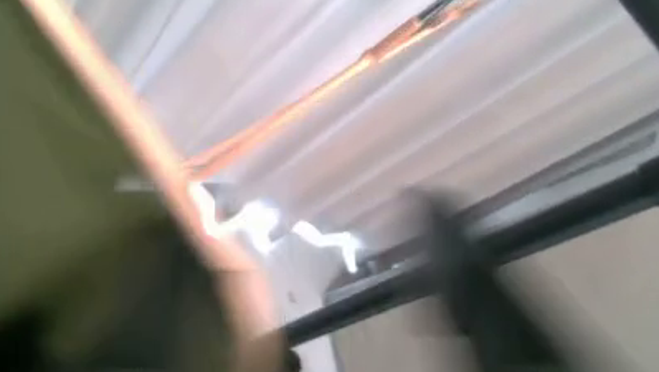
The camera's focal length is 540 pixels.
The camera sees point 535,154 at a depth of 4.8 feet.
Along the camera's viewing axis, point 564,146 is 4.7 feet out.
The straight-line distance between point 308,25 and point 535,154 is 2.5 feet.
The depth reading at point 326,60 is 3.5 feet.
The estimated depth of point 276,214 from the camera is 5.1 feet.
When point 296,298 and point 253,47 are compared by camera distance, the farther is point 296,298.
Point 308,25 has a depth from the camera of 3.3 feet.
